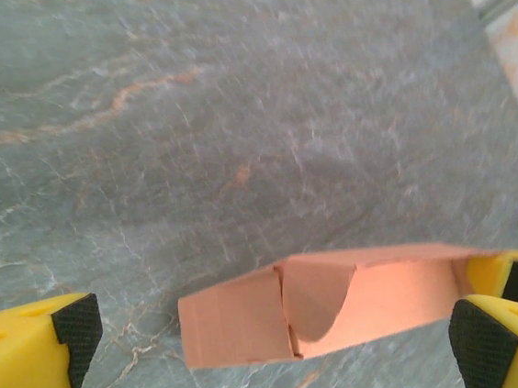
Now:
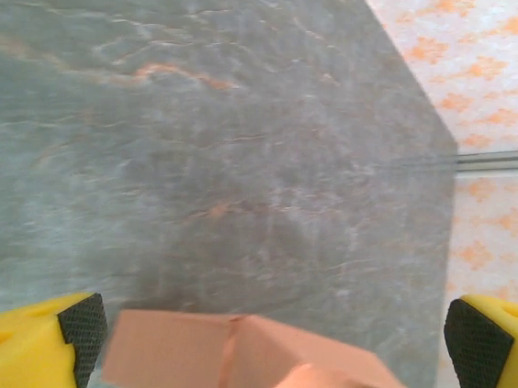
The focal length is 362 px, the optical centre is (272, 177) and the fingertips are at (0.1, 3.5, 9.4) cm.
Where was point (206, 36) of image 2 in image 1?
[153, 46]
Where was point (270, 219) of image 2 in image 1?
[297, 159]
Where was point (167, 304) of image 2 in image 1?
[240, 266]
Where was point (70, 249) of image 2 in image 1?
[136, 255]
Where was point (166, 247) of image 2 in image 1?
[214, 221]
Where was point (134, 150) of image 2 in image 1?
[145, 161]
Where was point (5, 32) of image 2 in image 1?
[6, 128]
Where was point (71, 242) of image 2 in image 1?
[134, 250]
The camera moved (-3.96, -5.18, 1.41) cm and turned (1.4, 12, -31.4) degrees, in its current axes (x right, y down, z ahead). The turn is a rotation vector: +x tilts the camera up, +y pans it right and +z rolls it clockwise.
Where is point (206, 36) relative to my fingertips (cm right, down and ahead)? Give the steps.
In image 1: (153, 46)
Lens distortion: small
Without the rotation = (153, 46) rotated by (-1.4, -12, 31.4) degrees = (160, -20)
Disparity in y = -20 - 36 = -56 px
Pixels from centre = -20 - 177 = -197 px
Depth = (focal length * move down - pixels from centre * move ahead) / disparity = (362 * (-5.18) - (-197) * 1.41) / (-56) = (-1875.16 - (-277.77)) / (-56) = -1597.39 / (-56) = 28.5 cm
Right of the camera ~ -5.3 cm
Down from the camera ~ -11.3 cm
Offset = (right, down, depth) - fingertips = (-5.3, -11.3, 28.5) - (0.1, 3.5, 9.4) = (-5.4, -14.8, 19.1) cm
Is that point where the fingertips would close? no
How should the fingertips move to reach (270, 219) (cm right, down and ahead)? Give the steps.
In image 1: (297, 159)
Lens distortion: small
Without the rotation = (297, 159) rotated by (-1.4, -12, 31.4) degrees = (228, 163)
Disparity in y = 163 - 219 = -56 px
Pixels from centre = 163 - 177 = -14 px
Depth = (focal length * move down - pixels from centre * move ahead) / disparity = (362 * (-5.18) - (-14) * 1.41) / (-56) = (-1875.16 - (-19.74)) / (-56) = -1855.42 / (-56) = 33.1 cm
Right of the camera = (x - centre x) * depth / focal length = (270 - 272) * 33.1 / 362 = -0.2 cm
Down from the camera = (y - centre y) * depth / focal length = (219 - 177) * 33.1 / 362 = 3.8 cm
Offset = (right, down, depth) - fingertips = (-0.2, 3.8, 33.1) - (0.1, 3.5, 9.4) = (-0.3, 0.3, 23.7) cm
Is that point where the fingertips would close? no
